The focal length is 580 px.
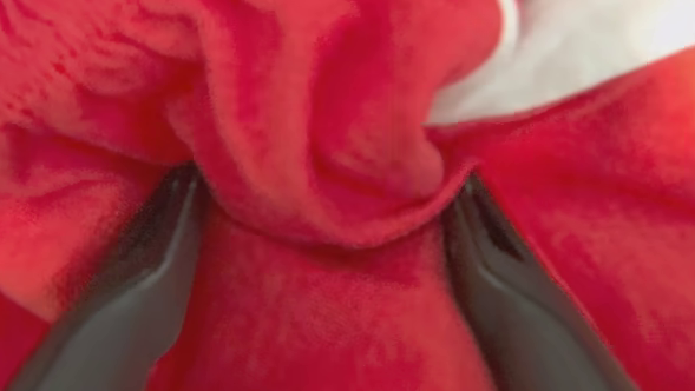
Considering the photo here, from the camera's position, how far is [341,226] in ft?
0.295

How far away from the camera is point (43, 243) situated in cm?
9.1

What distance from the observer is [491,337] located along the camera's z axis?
0.083 m

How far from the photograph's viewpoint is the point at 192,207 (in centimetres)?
9.3

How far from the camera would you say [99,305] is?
3.04 inches

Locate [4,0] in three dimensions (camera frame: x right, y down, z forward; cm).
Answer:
(-4.7, -2.7, 7.4)

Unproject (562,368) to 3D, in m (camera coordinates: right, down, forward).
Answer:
(0.026, 0.021, 0.074)

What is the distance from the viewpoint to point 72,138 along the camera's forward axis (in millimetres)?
87

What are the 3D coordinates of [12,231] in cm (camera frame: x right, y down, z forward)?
(-5.3, 0.6, 9.0)

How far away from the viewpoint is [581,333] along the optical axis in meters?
0.076

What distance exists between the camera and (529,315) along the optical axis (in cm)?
8.0

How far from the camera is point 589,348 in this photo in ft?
0.245
